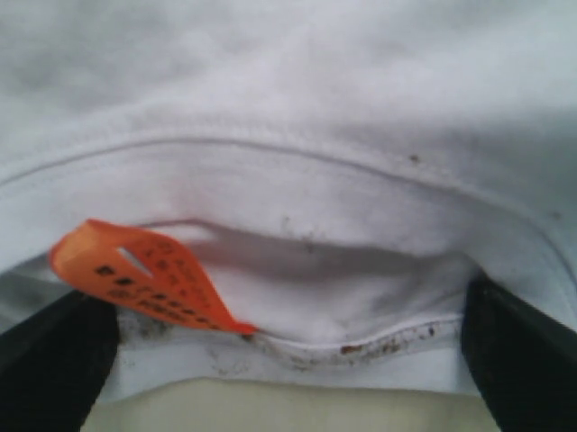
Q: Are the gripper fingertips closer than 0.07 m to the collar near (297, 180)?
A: yes
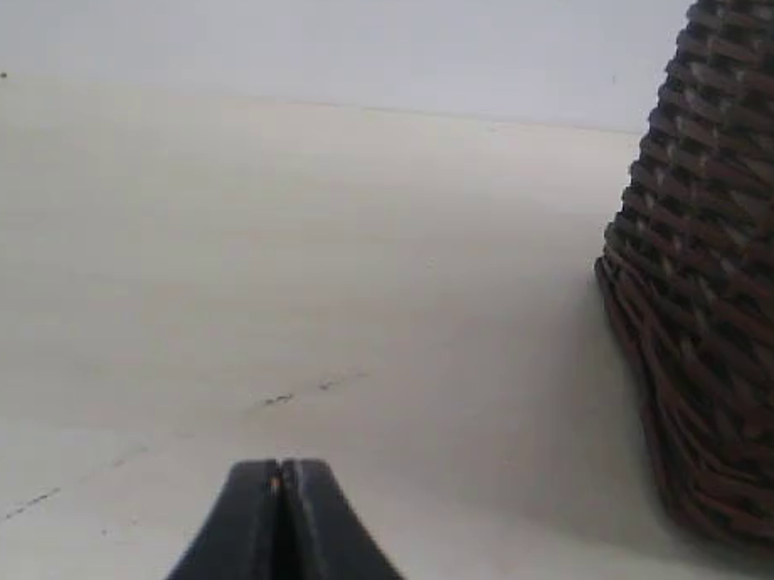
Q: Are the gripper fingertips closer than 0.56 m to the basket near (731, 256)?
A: yes
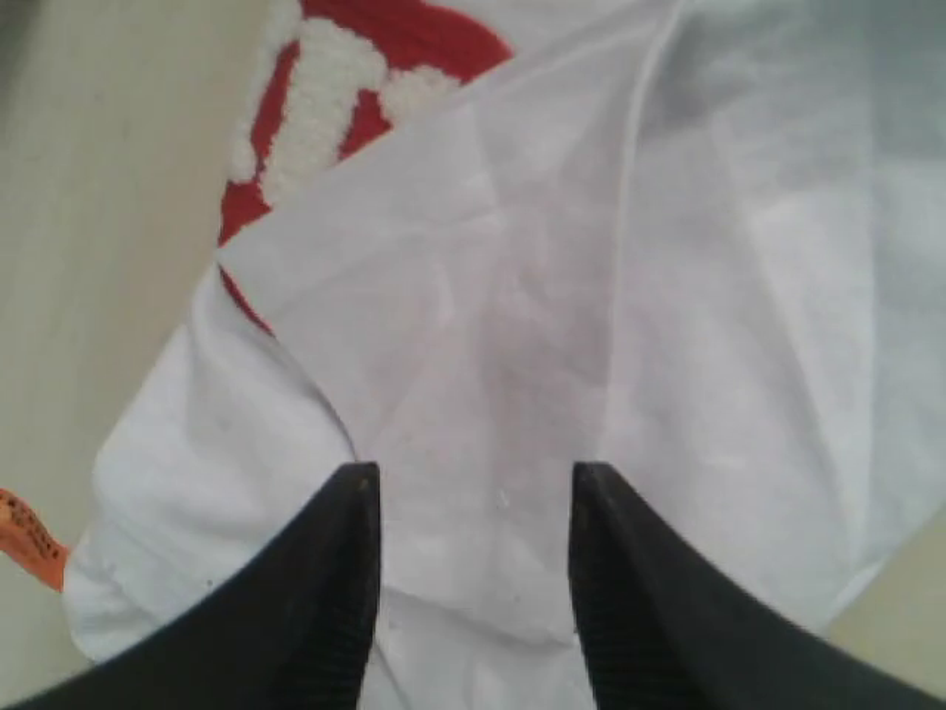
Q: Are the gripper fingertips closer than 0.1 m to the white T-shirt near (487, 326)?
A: yes
